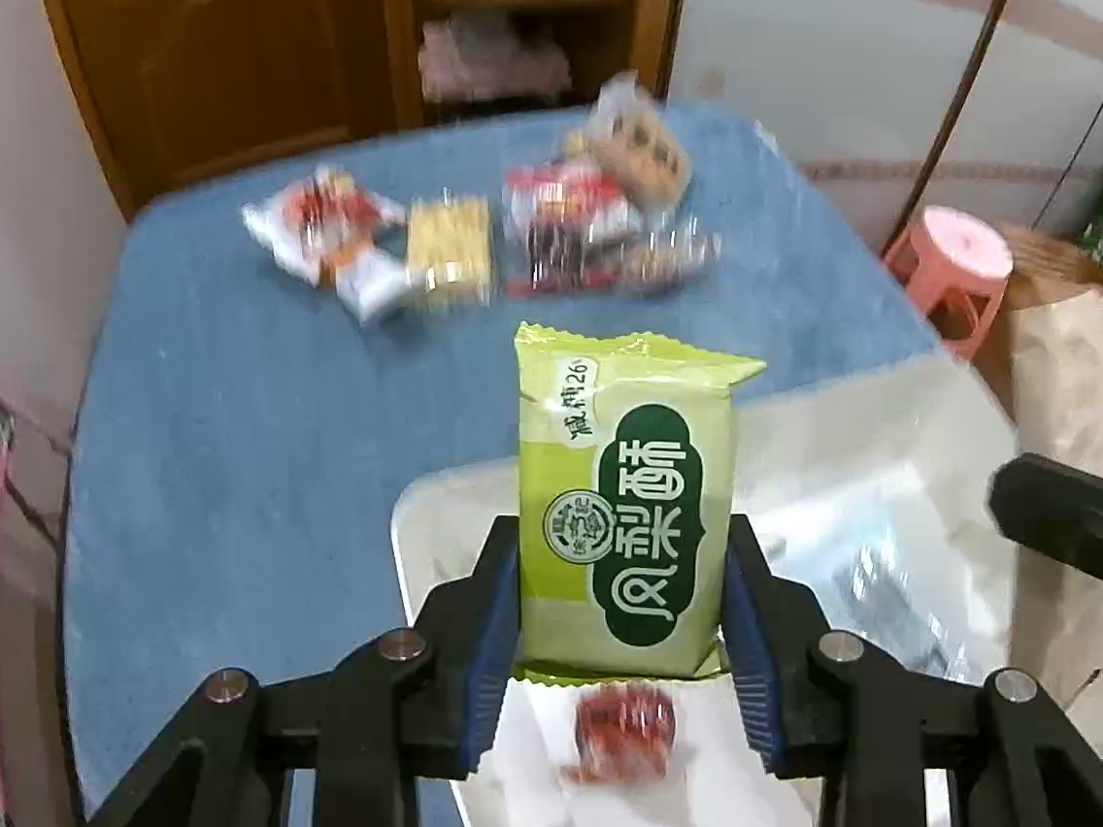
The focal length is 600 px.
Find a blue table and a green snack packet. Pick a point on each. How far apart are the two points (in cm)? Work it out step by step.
Blue table: pixel (228, 425), depth: about 33.6 cm
Green snack packet: pixel (631, 512), depth: about 11.1 cm
Gap across the image: about 25.6 cm
Depth gap = 33.6 - 11.1 = 22.5 cm
Distance = sqrt(gap across the image^2 + depth gap^2) = sqrt(25.6^2 + 22.5^2) = 34.1 cm
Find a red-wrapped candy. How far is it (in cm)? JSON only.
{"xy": [623, 726], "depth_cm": 23.6}
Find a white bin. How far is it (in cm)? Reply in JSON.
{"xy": [442, 512], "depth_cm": 27.1}
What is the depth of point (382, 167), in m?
0.51
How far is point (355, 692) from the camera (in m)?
0.07
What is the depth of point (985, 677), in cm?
27.4
